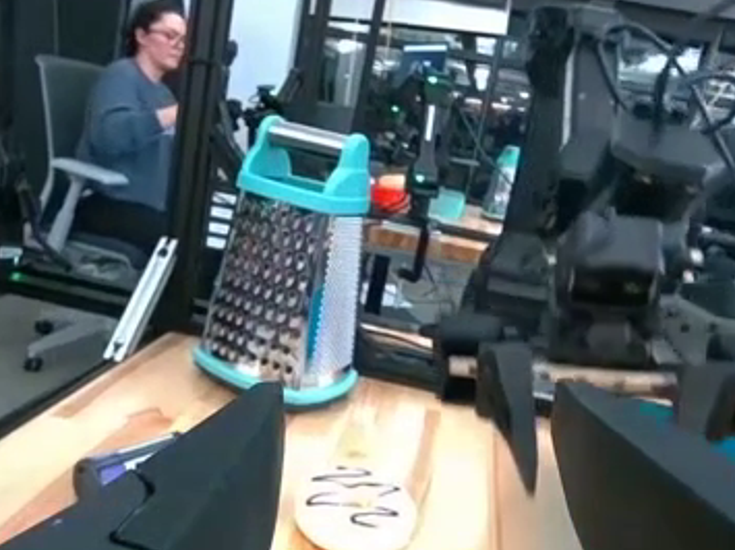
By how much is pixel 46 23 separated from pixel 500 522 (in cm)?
349.8

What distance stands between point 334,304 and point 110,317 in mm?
315

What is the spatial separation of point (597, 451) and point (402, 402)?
0.61m

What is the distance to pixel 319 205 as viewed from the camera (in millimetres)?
593

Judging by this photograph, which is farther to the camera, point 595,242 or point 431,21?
point 431,21

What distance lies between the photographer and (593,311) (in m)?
0.37

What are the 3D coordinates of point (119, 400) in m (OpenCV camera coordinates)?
(-0.217, 0.110, 0.584)

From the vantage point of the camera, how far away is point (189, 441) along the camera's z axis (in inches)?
3.19

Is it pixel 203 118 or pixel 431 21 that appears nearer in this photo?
pixel 203 118

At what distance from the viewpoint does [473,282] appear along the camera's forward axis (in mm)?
695

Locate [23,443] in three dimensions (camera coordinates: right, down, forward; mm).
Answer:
(-254, 125, 492)

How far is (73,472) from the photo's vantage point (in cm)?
43.3

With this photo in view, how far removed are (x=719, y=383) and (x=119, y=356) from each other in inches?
21.23

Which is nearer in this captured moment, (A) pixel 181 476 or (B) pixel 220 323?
(A) pixel 181 476

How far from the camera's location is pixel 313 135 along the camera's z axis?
2.028 ft

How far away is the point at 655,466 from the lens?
0.245 feet

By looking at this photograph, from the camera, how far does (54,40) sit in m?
3.30

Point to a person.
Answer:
(135,89)
